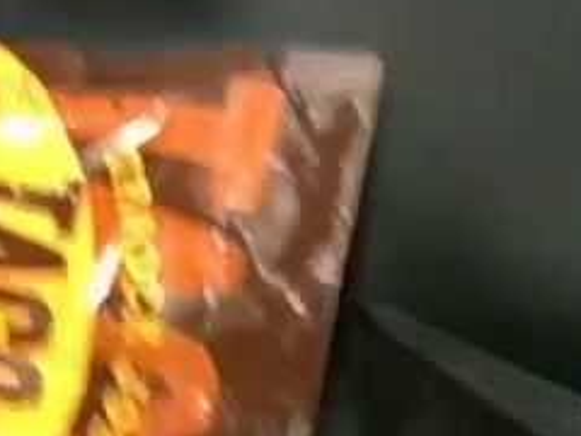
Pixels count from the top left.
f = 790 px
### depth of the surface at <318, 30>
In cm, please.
12.3 centimeters

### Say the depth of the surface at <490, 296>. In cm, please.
11.9 centimeters

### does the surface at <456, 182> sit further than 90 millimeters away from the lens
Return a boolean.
true

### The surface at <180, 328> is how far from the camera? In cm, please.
11.4 centimeters

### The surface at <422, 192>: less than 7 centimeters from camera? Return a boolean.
false

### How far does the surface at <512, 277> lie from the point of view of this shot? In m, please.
0.119 meters

